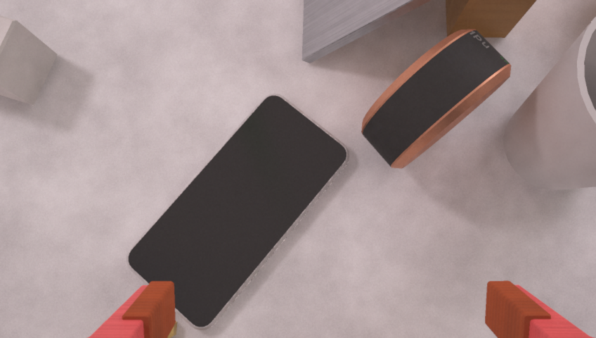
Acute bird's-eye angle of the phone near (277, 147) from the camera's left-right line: 50 deg
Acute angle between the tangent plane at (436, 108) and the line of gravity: 66 deg
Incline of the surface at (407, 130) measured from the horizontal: 51 deg
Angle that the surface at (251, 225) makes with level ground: 0 deg
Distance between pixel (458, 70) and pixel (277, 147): 12.3 centimeters
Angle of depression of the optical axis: 78 deg
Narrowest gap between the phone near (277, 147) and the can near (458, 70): 1.7 centimeters
